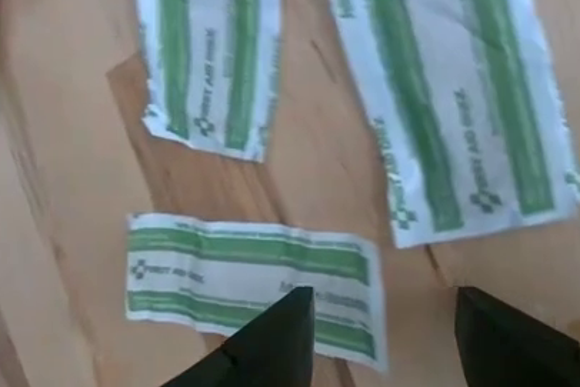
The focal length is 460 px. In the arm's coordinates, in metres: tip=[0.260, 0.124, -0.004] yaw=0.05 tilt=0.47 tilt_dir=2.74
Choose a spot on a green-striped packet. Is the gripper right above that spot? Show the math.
Green-striped packet: pixel (210, 9)
Going straight down, the gripper lands at: (393, 300)
Gap right in the image ≈ -0.046 m
Gap up in the image ≈ 0.071 m
Image right, in the arm's axes = (cos(yaw), sin(yaw)) = (cos(0.05), sin(0.05)) = (0.999, 0.050)
Image up, in the arm's axes = (-sin(yaw), cos(yaw)) = (-0.050, 0.999)
Move = gap right * image right + gap up * image up = -0.046 * (0.999, 0.050) + 0.071 * (-0.050, 0.999) = (-0.050, 0.069) m
Target = tip + move = (0.260, 0.124) + (-0.050, 0.069) = (0.210, 0.193) m
Distance to move = sqrt((-0.050)^2 + 0.069^2) = 0.085 m
Lined up (within 0.02 m)? 0.085 >= 0.02, so no
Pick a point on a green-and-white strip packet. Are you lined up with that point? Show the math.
Green-and-white strip packet: pixel (213, 269)
Going straight down, the gripper lands at: (393, 300)
Gap right in the image ≈ -0.051 m
Gap up in the image ≈ 0.004 m
Image right, in the arm's axes = (cos(yaw), sin(yaw)) = (cos(0.05), sin(0.05)) = (0.999, 0.050)
Image up, in the arm's axes = (-sin(yaw), cos(yaw)) = (-0.050, 0.999)
Move = gap right * image right + gap up * image up = -0.051 * (0.999, 0.050) + 0.004 * (-0.050, 0.999) = (-0.051, 0.001) m
Target = tip + move = (0.260, 0.124) + (-0.051, 0.001) = (0.209, 0.125) m
Distance to move = sqrt((-0.051)^2 + 0.001^2) = 0.051 m
Lined up (within 0.02 m)? 0.051 >= 0.02, so no
